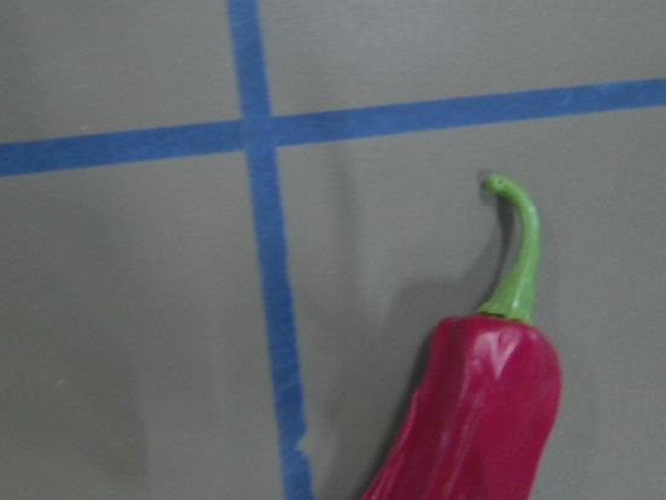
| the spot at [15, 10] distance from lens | 0.168 metres |
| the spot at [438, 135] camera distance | 0.192 metres |
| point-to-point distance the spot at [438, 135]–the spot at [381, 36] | 0.038 metres |
